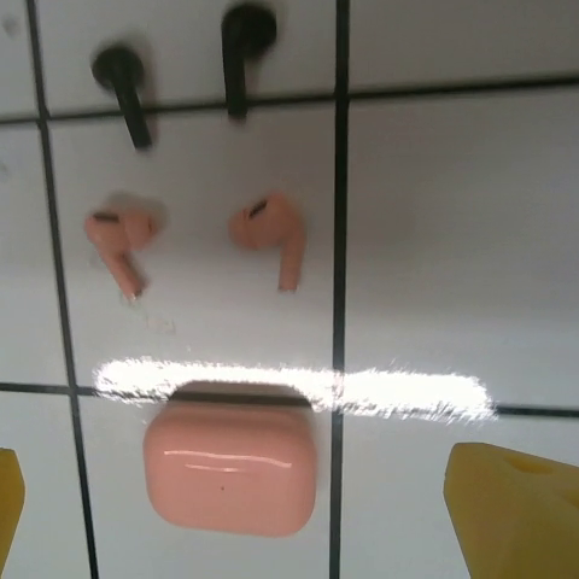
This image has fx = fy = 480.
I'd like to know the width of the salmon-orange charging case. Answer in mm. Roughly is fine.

59 millimetres.

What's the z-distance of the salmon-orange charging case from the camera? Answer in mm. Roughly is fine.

157 millimetres.

